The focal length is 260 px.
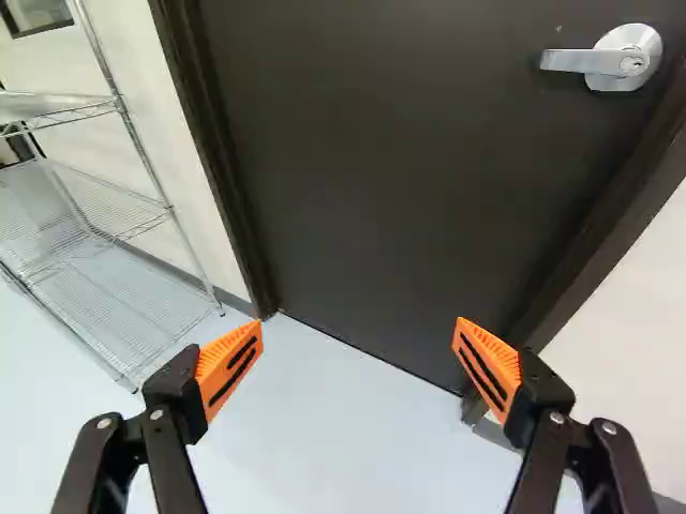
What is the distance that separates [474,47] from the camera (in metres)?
0.415

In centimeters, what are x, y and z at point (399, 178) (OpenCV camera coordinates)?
(11.2, -21.4, 60.8)

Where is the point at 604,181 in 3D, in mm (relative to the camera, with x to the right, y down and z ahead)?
(434, -150, 433)

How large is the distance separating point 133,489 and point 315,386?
2.060 ft

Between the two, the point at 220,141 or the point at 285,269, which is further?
the point at 285,269

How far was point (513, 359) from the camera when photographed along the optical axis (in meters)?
0.135

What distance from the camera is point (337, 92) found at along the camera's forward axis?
0.564 meters

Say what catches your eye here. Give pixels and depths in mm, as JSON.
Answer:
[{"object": "door", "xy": [375, 182], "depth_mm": 646}]

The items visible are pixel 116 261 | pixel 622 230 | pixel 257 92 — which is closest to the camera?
pixel 622 230

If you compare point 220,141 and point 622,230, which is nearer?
point 622,230

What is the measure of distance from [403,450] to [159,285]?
1.486 meters

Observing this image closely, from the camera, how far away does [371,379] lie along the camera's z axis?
3.453ft

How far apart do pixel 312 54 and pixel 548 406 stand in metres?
0.696

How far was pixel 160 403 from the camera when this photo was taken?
0.341ft

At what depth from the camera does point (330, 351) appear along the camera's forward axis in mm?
1146

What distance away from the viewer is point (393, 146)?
57.1 centimetres

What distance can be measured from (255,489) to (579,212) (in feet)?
3.683

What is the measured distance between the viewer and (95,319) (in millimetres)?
1259
